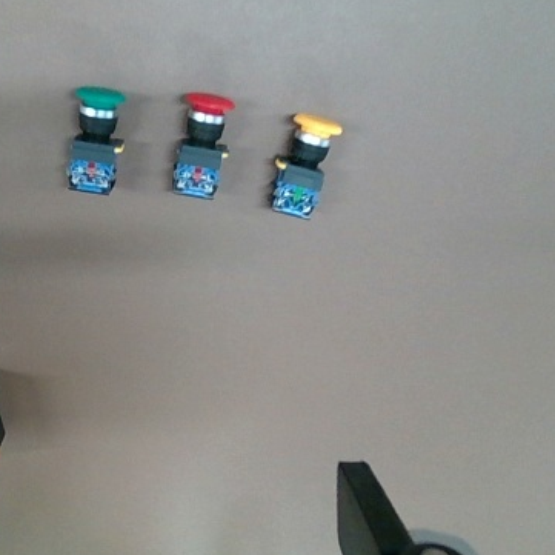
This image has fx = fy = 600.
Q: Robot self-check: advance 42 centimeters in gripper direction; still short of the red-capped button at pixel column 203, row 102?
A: No
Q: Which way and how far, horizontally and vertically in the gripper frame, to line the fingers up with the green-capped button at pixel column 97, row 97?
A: Shift 6.3 centimeters to the left and 14.5 centimeters up.
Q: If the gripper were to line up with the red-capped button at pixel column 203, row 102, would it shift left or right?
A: I'd say right.
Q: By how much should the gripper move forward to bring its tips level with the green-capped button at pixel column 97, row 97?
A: 29.4 centimeters.
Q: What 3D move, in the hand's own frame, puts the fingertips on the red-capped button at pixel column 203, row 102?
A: Measured from the fingertips in gripper coordinates, the red-capped button at pixel column 203, row 102 lies 1.5 centimeters to the right, 14.2 centimeters up and 30.0 centimeters forward.
